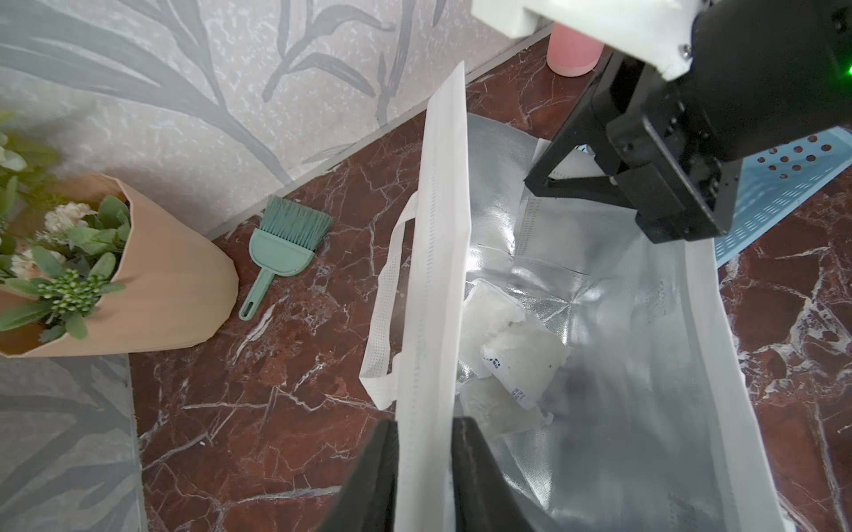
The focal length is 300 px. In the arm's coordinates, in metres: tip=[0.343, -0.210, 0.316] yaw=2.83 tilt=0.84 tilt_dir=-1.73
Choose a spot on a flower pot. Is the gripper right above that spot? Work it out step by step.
Flower pot: pixel (175, 302)
Going straight down, the gripper lands at: (424, 432)
Offset right in the image ~ -0.346 m
Offset up in the image ~ 0.105 m
Image right, in the arm's axes = (cos(yaw), sin(yaw)) = (cos(2.83), sin(2.83)) = (-0.952, 0.307)
Image up, in the arm's axes = (-sin(yaw), cos(yaw)) = (-0.307, -0.952)
Move = offset right * image right + offset up * image up = -0.346 * (-0.952, 0.307) + 0.105 * (-0.307, -0.952) = (0.297, -0.206) m
New position = tip + move = (0.343, -0.210) + (0.297, -0.206) = (0.640, -0.416) m
Length of the move = sqrt(0.297**2 + (-0.206)**2) = 0.361 m
Lined up (within 0.02 m)? 0.361 >= 0.02, so no
